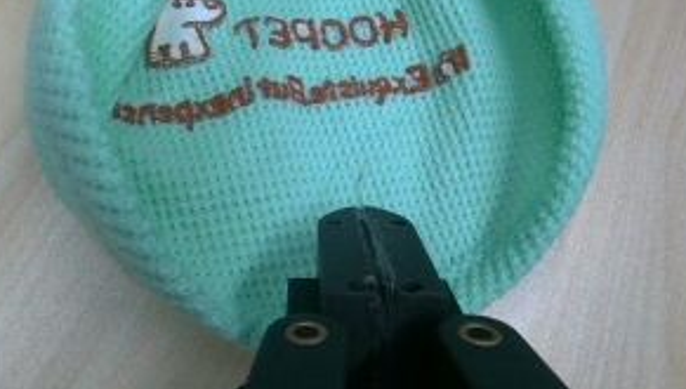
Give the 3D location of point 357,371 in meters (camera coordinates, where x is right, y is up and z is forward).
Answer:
(0.002, -0.026, 0.074)

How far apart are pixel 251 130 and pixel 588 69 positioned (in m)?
0.091

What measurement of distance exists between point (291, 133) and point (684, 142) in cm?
11.4

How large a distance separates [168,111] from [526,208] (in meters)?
0.086

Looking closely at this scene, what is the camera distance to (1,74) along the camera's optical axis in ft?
0.386

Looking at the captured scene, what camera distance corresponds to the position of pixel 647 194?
0.139 metres

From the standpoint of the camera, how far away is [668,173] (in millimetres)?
142

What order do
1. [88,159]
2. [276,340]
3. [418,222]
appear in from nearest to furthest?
[276,340]
[88,159]
[418,222]

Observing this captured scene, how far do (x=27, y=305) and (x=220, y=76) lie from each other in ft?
0.216

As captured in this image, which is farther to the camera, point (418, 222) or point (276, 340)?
point (418, 222)

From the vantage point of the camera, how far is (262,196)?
0.099m

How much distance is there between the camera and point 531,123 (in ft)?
0.432

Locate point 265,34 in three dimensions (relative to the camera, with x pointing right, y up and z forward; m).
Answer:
(-0.020, 0.040, 0.128)

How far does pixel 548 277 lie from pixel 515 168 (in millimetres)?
27

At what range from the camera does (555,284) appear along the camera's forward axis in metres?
0.124

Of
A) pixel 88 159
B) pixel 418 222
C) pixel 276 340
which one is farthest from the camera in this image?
pixel 418 222

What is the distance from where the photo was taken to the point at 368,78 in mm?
131

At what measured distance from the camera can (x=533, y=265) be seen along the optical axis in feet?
0.400

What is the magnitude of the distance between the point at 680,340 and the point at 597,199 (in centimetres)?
3.9

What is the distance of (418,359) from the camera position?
7.5cm

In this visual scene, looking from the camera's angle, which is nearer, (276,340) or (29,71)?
(276,340)

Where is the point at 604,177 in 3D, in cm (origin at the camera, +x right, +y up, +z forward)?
(6.8, 0.4, 13.8)

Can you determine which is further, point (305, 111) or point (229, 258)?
point (305, 111)
